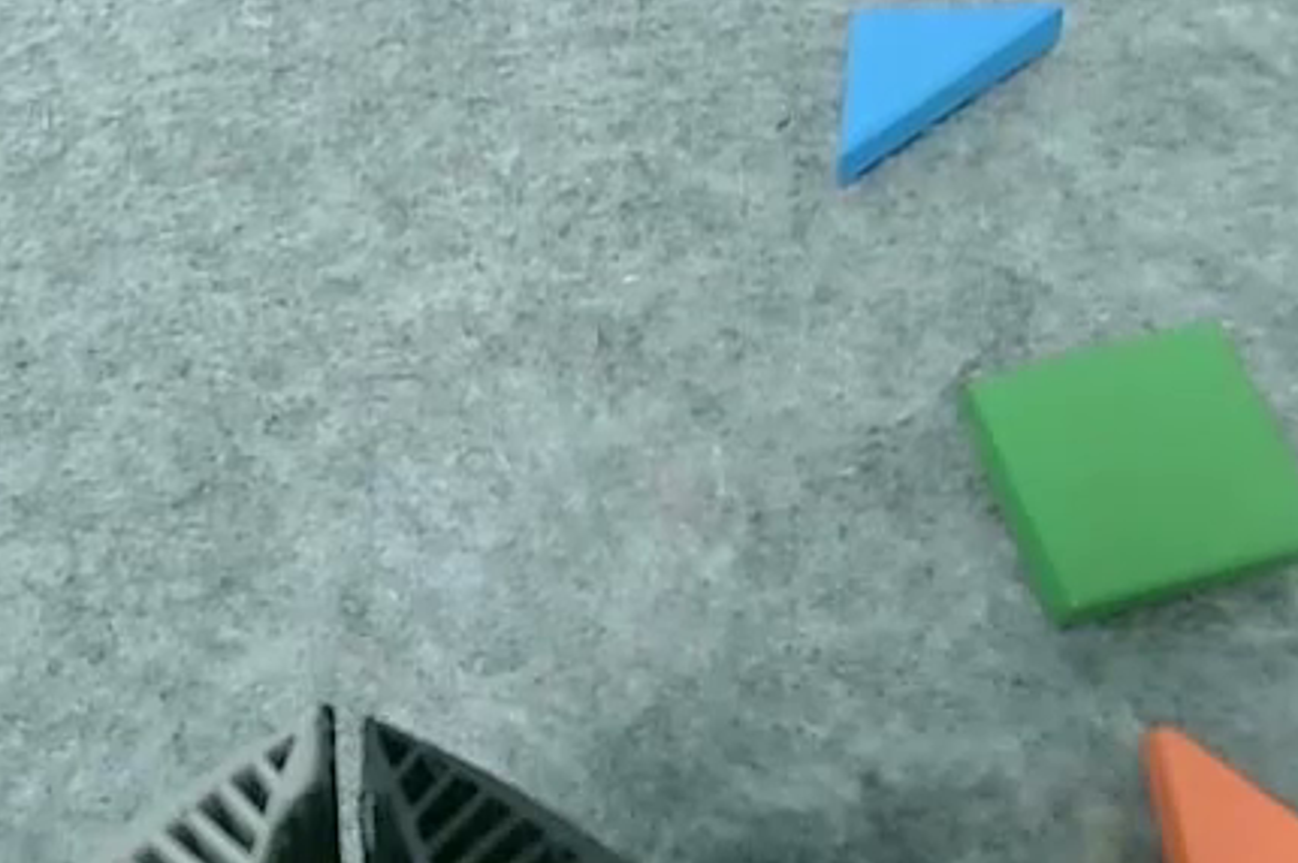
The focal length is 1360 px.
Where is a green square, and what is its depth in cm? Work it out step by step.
Pixel: (1148, 466)
Edge pixels: (1108, 341), (1184, 590)
Apparent size = √((1184 − 1108)² + (590 − 341)²) = 260 px
Physical size ≈ 3.7 cm
Distance from the camera = focal length × physical size / apparent size = 1360 × 3.7 / 260 = 19.4 cm
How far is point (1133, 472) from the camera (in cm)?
18.3
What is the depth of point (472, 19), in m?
0.268
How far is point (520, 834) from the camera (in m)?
0.110
